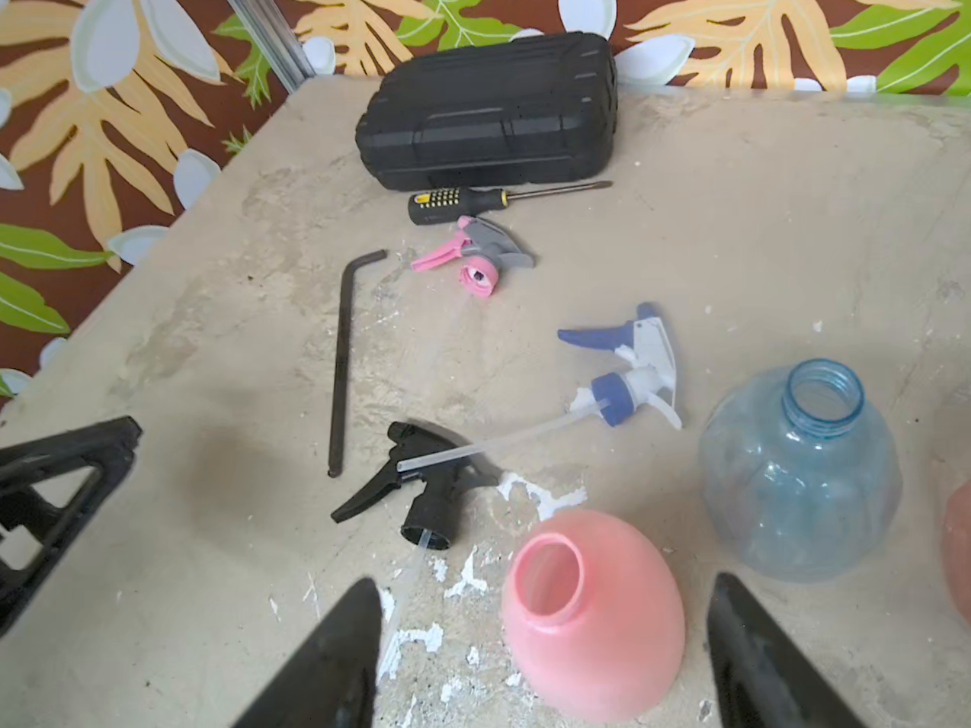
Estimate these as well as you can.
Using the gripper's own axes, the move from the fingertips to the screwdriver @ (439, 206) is 3.9 inches to the left, 1.7 inches down and 16.0 inches forward.
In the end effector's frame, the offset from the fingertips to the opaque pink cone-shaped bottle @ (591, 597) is 0.6 inches to the right, 2.7 inches down and 2.1 inches forward.
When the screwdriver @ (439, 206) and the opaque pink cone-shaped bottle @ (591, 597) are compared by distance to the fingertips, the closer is the opaque pink cone-shaped bottle.
